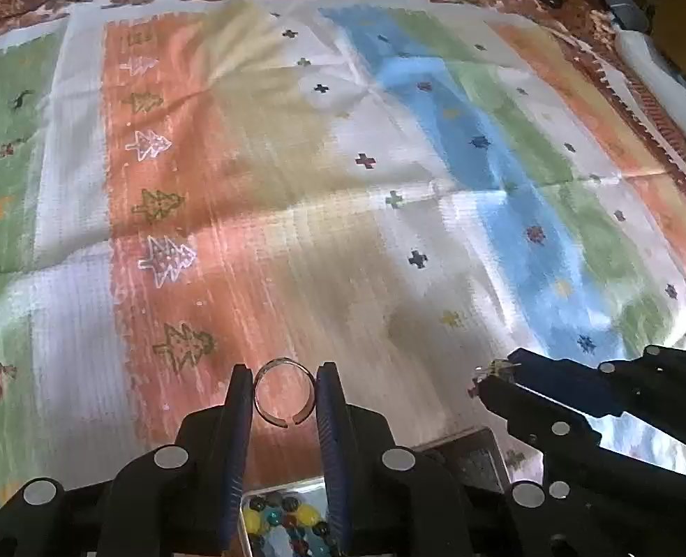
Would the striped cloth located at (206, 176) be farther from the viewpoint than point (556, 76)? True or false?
False

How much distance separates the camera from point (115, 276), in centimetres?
27.3

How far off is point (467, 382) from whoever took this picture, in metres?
0.297

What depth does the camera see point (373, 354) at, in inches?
11.7

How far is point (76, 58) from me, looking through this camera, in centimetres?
38.4

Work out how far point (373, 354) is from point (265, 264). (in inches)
4.0

